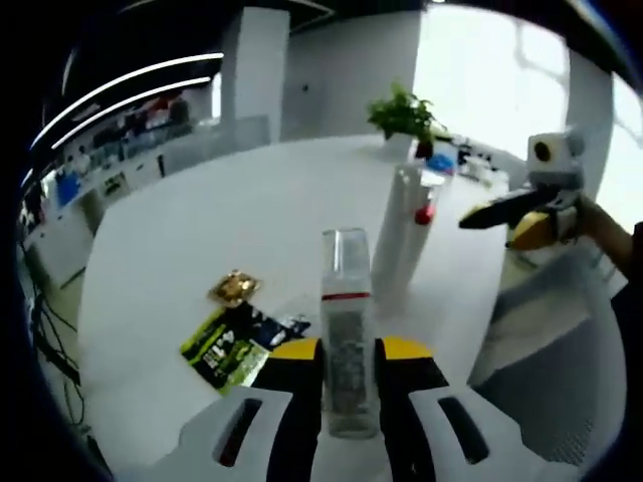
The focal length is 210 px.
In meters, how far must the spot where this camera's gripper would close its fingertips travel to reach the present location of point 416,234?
0.145

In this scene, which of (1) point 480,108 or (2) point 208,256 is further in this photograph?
(1) point 480,108

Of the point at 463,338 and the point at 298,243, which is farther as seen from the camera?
the point at 298,243

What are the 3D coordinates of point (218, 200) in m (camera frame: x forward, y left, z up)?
(0.483, 0.324, 0.124)

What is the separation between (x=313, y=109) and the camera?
259.2cm

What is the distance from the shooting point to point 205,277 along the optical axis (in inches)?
10.99

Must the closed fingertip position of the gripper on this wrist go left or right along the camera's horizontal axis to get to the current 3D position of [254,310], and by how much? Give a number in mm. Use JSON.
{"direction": "left", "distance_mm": 108}

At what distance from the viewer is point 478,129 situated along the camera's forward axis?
1614 mm

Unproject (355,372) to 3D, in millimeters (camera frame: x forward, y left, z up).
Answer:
(94, -7, -62)

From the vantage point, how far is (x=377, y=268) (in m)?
0.209

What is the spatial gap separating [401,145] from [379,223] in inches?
26.32

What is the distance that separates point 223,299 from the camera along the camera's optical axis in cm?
25.1

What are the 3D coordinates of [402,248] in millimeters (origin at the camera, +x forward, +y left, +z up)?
(195, -57, -1)

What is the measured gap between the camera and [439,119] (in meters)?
1.825

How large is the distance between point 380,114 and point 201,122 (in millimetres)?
2960

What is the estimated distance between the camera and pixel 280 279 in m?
0.296

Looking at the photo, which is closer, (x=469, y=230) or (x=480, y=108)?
(x=469, y=230)

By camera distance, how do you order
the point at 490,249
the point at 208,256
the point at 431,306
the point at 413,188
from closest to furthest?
1. the point at 413,188
2. the point at 431,306
3. the point at 208,256
4. the point at 490,249

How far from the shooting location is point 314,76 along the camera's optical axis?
89.89 inches

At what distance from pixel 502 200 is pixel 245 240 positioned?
402 mm

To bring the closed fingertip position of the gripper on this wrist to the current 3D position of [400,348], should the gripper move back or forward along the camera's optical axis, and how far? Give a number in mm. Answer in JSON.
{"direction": "back", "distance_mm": 32}

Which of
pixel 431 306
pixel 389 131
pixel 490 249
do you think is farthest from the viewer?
pixel 389 131

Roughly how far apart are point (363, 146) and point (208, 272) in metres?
1.078

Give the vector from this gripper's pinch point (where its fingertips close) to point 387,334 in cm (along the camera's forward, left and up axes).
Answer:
(11.3, -5.7, -5.4)

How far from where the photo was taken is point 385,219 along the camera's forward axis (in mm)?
174

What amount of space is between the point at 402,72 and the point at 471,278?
2507 millimetres

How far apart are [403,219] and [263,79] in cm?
284.9
